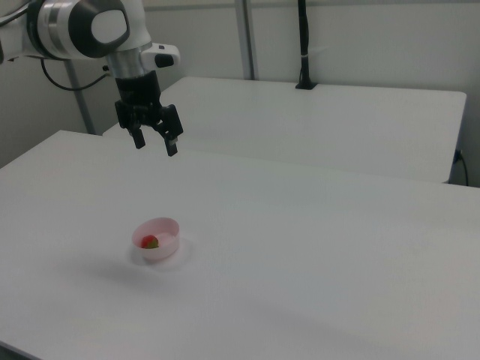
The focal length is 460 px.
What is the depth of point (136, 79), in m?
0.84
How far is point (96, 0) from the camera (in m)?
0.70
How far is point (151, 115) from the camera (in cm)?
86.5
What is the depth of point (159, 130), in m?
0.87
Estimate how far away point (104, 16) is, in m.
0.70
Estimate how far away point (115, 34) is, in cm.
72.3
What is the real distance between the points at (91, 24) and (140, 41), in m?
0.12
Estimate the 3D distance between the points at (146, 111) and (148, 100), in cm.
3.2
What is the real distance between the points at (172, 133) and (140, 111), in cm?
8.1
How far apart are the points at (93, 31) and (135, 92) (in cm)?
15.6
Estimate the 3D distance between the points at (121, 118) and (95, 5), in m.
0.27
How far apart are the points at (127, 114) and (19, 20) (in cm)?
26.6
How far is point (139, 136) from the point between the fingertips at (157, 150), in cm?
5.0
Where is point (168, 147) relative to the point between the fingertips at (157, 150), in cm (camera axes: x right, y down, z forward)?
3.0, -0.3, -4.5
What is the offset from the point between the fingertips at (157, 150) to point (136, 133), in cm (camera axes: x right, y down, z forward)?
-4.3, -3.4, 0.5
